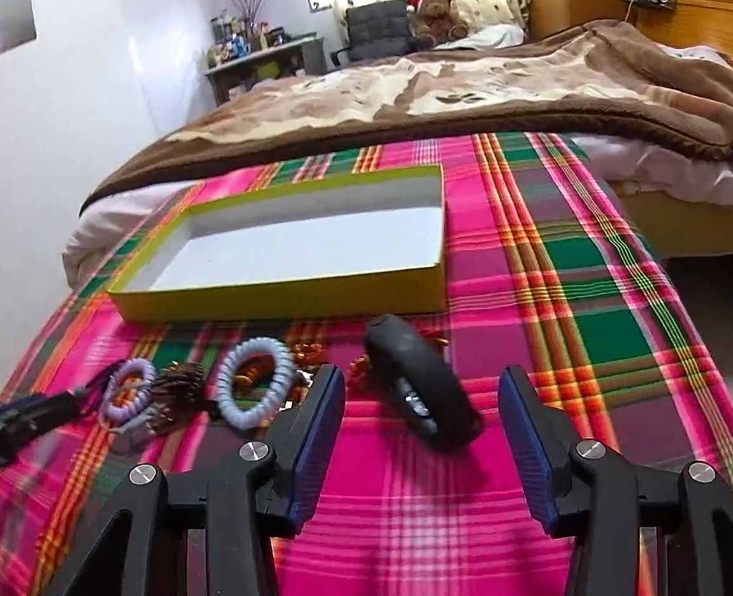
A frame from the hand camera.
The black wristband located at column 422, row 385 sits 5.4 inches from the camera.
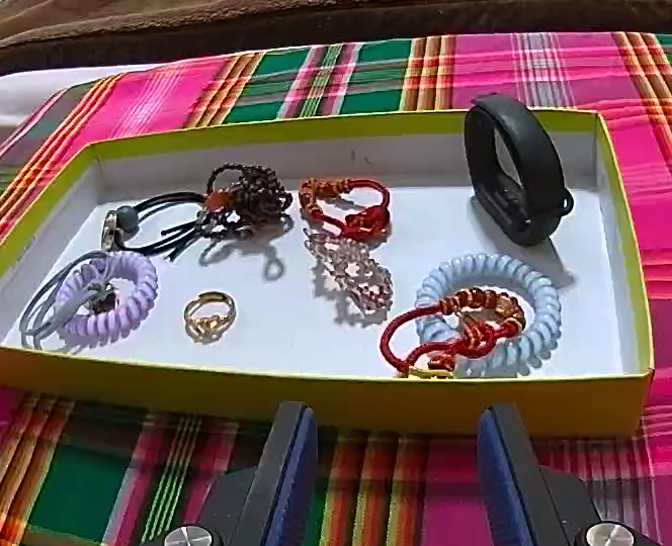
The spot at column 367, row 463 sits 7.7 inches from the camera.
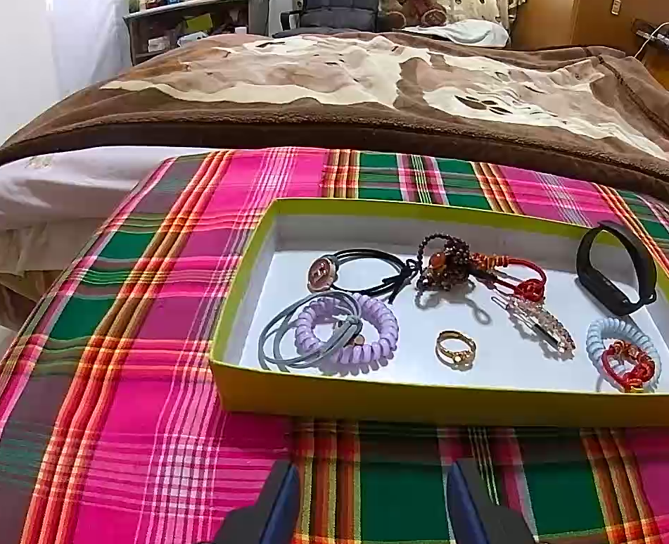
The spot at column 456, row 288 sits 10.3 inches from the camera.
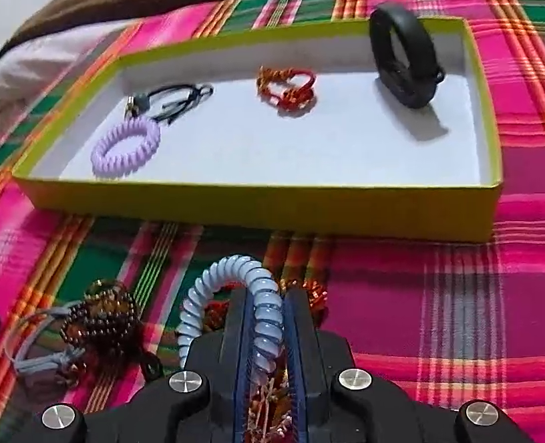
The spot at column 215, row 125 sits 10.1 inches from the camera.
